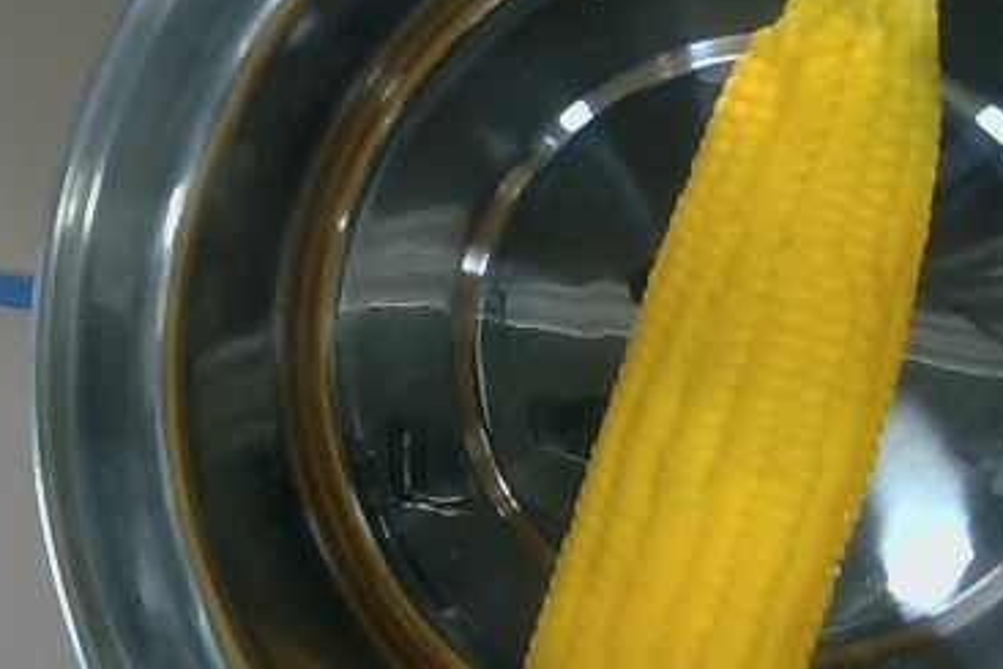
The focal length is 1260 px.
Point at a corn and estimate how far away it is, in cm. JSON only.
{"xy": [731, 460], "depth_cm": 21.3}
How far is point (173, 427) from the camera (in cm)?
21.3
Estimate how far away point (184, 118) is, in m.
0.20
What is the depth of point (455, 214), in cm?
27.4
